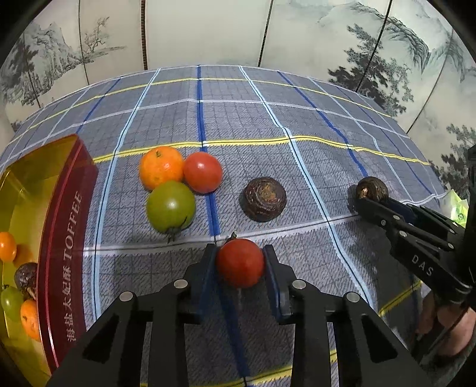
Edge to edge, how wide is the red tomato seen at [202, 170]? (in inches)
Answer: The physical width of the red tomato seen at [202, 170] comes out to 1.2 inches.
How far apart are the red tomato seen at [202, 170] and the orange fruit seen at [161, 165] in real space, point to point? (in inches)
Answer: A string stretched from the red tomato seen at [202, 170] to the orange fruit seen at [161, 165] would measure 1.3 inches.
Please tell me the depth of the orange fruit seen at [161, 165] as seen from the camera. (in inches)
Answer: The distance between the lens and the orange fruit seen at [161, 165] is 5.1 inches.
I'd like to know the width of the dark brown fruit seen at [263, 198]. (in inches)
Answer: The width across the dark brown fruit seen at [263, 198] works out to 1.3 inches.
What's the range from the camera to the dark brown fruit seen at [263, 198]? (in inches)
Answer: The dark brown fruit seen at [263, 198] lies at roughly 5.3 inches from the camera.
